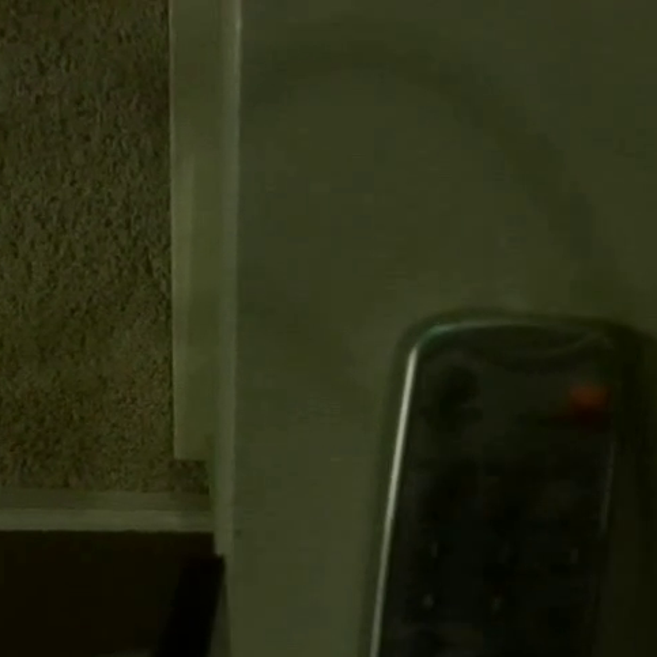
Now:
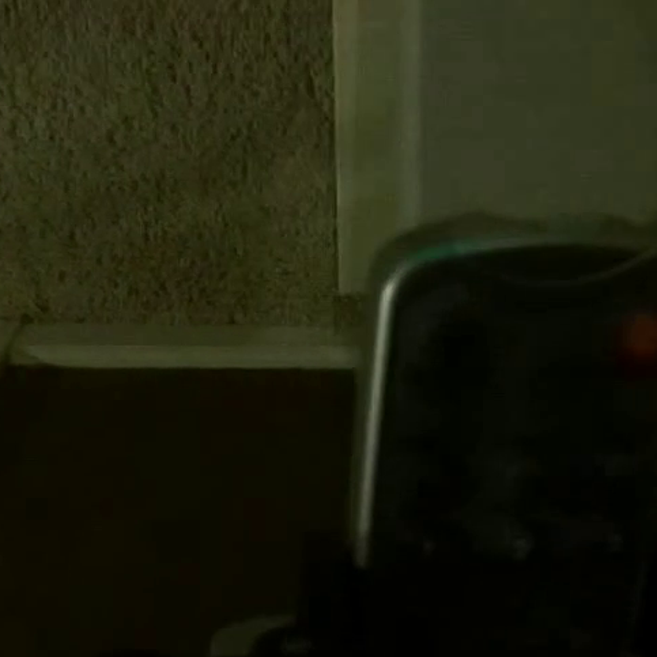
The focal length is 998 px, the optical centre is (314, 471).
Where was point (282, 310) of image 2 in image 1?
[117, 476]
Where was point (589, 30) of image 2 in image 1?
[371, 230]
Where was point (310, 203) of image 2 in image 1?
[147, 374]
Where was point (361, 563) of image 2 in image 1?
moved
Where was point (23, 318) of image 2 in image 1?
out of view
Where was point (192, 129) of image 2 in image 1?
[31, 302]
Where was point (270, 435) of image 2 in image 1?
[101, 598]
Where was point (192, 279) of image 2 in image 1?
[26, 444]
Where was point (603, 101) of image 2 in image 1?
[384, 286]
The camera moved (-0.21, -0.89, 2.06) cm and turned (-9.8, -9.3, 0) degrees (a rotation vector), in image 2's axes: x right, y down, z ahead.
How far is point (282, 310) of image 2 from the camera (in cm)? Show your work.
In image 1: (117, 476)
Lens distortion: small
Without the rotation = (117, 476) rotated by (9.8, 9.3, 0) degrees = (280, 305)
Parallax in y = 305 - 310 = -5 px, too small to triangulate
Depth by eye ≈ 97.4 cm
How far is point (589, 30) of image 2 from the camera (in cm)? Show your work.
In image 1: (371, 230)
Lens distortion: small
Without the rotation = (371, 230) rotated by (9.8, 9.3, 0) degrees = (545, 31)
Parallax in x = 545 - 589 = -44 px
Pixels from centre = 545 - 314 = 231 px
Depth = (focal length · move right - pixels from centre · move ahead) / parallax = (998 · (-0.21) - 231 · 2.06) / (-44) = (-209.58 - 475.86) / (-44) = -685.44 / (-44) = 15.6 cm
